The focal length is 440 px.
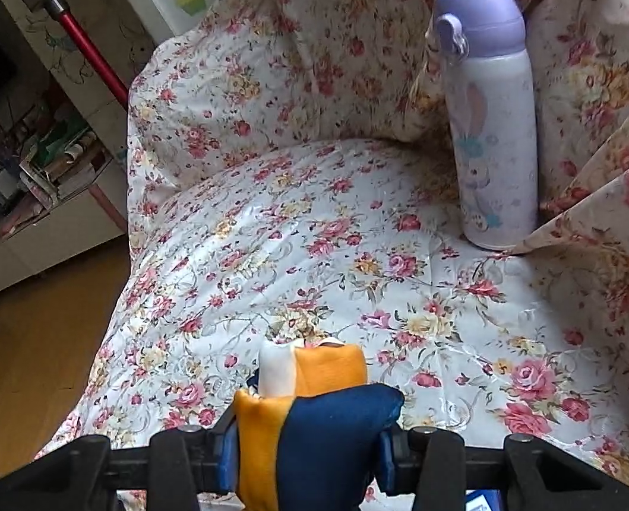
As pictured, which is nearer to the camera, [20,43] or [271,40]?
[271,40]

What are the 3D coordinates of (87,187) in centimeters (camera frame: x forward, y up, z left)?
(150.6, 27.5, 85.3)

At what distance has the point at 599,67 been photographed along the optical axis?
0.718ft

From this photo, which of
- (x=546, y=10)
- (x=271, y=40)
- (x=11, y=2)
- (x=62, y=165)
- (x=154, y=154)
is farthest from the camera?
(x=62, y=165)

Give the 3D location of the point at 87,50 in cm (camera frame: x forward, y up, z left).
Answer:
(89.4, 51.3, 54.4)

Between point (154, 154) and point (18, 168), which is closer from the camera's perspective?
point (154, 154)

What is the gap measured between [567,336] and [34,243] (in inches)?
82.19

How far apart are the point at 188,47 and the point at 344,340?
591 millimetres

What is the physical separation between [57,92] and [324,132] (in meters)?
1.810

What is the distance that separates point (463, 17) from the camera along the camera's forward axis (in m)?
0.235

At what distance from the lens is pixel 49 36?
122.7 cm

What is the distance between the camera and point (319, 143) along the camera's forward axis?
2.046 feet

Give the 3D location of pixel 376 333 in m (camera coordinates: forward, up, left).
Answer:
(0.316, -0.056, -0.045)

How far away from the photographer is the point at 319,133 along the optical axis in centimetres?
64.9

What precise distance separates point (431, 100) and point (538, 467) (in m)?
0.357

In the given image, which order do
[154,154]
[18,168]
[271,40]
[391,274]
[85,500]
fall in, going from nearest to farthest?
[85,500] < [391,274] < [271,40] < [154,154] < [18,168]

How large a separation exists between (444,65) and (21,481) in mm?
305

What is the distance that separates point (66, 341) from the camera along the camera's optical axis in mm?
1421

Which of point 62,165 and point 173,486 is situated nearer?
point 173,486

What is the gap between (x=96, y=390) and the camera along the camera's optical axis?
42.6 centimetres

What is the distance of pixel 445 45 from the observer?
0.826 ft

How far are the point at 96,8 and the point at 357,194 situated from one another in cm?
125.9

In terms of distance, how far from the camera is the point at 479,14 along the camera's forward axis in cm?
23.1
